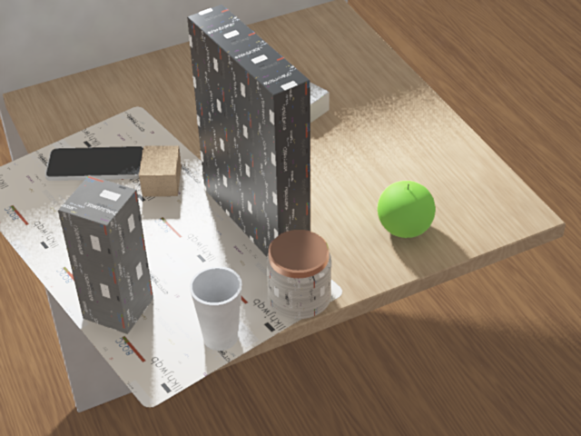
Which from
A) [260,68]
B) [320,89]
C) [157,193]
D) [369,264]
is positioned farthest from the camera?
[320,89]

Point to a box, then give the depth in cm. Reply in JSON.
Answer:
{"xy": [160, 171], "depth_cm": 159.8}

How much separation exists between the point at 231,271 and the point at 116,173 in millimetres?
371

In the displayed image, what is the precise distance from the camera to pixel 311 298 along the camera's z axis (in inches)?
55.32

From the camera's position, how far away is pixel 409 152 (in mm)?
1688

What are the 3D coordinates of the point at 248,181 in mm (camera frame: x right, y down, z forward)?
(-58, -51, 1466)

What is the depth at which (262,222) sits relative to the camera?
1481 mm

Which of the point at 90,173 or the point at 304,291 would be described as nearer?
the point at 304,291

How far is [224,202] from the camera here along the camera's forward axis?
1.58 m

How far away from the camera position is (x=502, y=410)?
2.42 metres

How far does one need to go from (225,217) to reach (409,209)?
0.28 m

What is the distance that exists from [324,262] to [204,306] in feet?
0.56

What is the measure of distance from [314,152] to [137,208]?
428 millimetres

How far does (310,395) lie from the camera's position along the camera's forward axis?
8.077ft

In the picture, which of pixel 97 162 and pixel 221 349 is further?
pixel 97 162

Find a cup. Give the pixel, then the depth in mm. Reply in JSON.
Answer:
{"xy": [217, 315], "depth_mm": 1339}

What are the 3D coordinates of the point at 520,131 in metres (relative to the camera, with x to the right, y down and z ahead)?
(0.685, -0.258, 3.155)

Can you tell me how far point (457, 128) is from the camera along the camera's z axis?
1729 millimetres

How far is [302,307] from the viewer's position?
1413 millimetres
